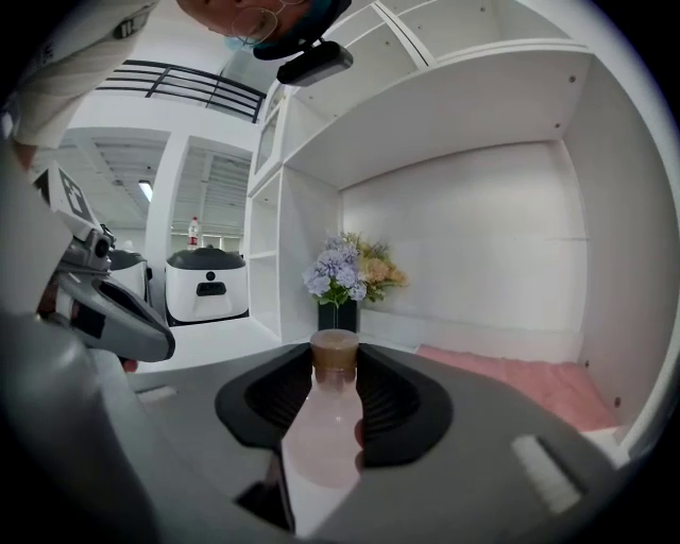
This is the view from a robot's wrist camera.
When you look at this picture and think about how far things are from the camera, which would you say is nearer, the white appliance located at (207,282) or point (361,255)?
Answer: Point (361,255)
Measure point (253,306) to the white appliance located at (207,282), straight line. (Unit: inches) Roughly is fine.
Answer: Roughly 20 inches
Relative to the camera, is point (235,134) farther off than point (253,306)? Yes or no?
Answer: Yes
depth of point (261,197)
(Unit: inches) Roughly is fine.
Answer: Roughly 26 inches
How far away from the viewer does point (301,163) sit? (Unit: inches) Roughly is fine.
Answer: Roughly 19 inches
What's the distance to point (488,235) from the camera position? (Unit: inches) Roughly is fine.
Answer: Roughly 14 inches
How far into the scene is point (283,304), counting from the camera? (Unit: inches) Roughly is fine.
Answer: Roughly 20 inches
